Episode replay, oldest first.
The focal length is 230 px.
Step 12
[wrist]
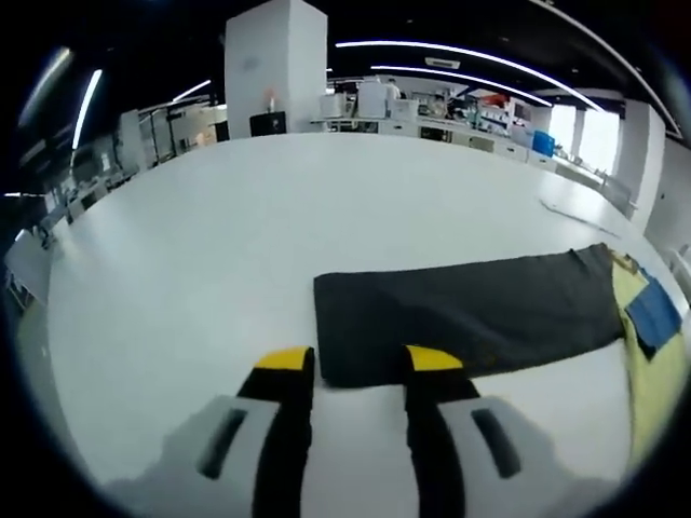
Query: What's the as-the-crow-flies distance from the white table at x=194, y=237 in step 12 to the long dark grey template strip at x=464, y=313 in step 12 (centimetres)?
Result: 29.9 cm.
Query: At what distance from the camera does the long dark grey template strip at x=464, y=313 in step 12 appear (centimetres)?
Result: 14.8 cm.
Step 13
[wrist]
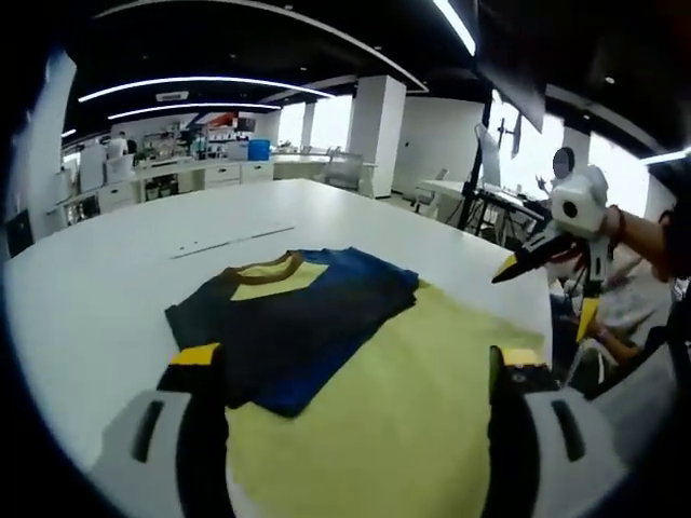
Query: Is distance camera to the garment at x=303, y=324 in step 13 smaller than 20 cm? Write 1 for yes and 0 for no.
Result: 0
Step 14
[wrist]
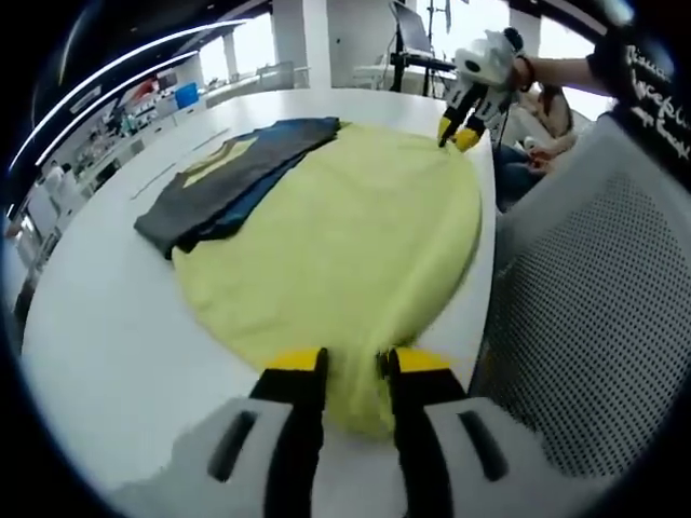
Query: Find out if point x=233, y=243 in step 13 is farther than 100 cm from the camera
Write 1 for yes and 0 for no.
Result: 0
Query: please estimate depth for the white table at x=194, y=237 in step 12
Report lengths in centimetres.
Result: 23.3 cm.
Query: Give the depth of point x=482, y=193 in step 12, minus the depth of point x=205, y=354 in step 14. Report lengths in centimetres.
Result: 23.5 cm.
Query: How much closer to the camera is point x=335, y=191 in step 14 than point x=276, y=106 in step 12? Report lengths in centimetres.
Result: 179.9 cm.
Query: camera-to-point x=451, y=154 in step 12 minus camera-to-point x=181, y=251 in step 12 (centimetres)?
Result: 41.4 cm.
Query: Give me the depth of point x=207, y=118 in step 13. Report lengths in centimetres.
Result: 477.9 cm.
